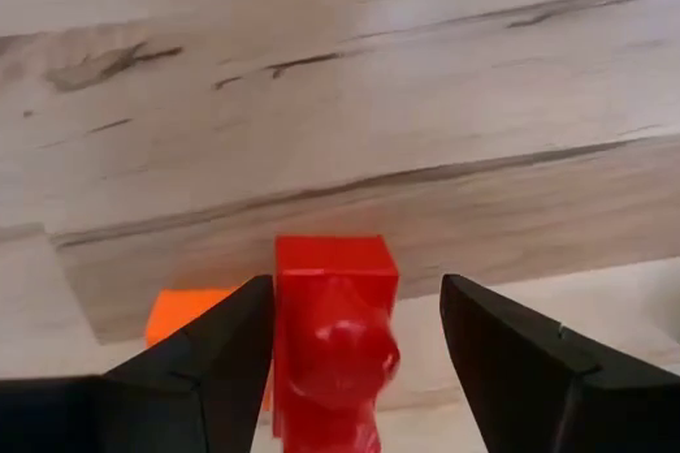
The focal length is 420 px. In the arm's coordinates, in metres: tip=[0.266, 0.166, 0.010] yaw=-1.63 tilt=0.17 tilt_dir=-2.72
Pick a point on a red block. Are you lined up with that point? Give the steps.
Red block: at (336, 349)
Spot straight below the gripper: (363, 291)
Gap right in the image ≈ -0.009 m
Gap up in the image ≈ -0.003 m
Image right, in the arm's axes = (cos(yaw), sin(yaw)) = (cos(-1.63), sin(-1.63)) = (-0.059, -0.998)
Image up, in the arm's axes = (-sin(yaw), cos(yaw)) = (0.998, -0.059)
Move = gap right × image right + gap up × image up = -0.009 × (-0.059, -0.998) + (-0.003) × (0.998, -0.059) = (-0.002, 0.009) m
Goal = tip + move = (0.266, 0.166) + (-0.002, 0.009) = (0.264, 0.175) m
Length of the move = √((-0.002)² + 0.009²) = 0.009 m
Lined up (within 0.02 m)? 0.009 < 0.02, so yes
